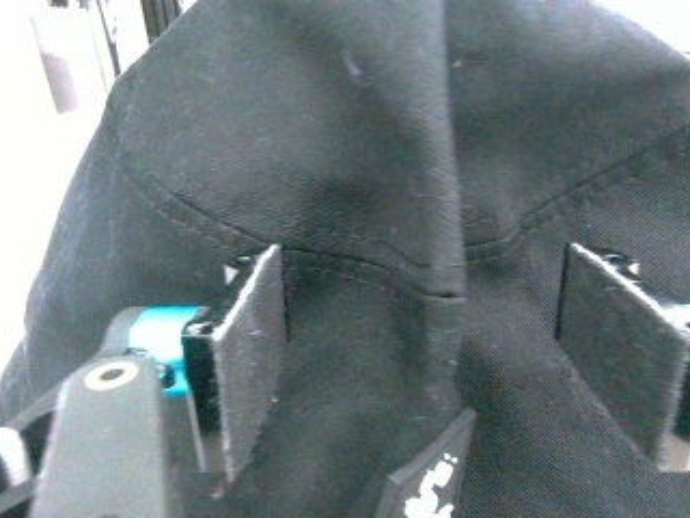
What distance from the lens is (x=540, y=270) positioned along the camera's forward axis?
0.110m

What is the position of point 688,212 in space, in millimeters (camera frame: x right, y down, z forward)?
(88, -12, 113)

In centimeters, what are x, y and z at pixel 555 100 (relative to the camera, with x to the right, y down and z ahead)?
(4.9, -3.7, 10.7)

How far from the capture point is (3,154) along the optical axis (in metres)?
0.491

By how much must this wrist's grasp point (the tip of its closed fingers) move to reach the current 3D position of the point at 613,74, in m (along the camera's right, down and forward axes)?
(0.046, -0.049, -0.007)

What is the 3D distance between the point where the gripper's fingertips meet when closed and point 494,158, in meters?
0.037

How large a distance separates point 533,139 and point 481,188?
0.017m

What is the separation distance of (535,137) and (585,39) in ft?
0.076

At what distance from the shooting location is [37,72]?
1.757 metres

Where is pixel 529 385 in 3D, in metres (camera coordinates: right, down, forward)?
(0.047, 0.032, 0.115)

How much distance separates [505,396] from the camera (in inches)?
4.56

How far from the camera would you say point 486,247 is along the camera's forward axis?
0.380ft

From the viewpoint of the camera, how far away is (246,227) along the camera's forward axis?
98mm

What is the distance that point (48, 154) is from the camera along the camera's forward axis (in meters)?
0.491

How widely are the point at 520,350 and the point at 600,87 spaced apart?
6.5 centimetres

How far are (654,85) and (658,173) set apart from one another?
0.071 feet

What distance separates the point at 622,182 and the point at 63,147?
548 mm

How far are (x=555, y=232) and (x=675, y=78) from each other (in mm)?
45

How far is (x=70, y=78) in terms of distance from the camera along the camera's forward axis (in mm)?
2109

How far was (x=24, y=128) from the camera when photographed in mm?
579
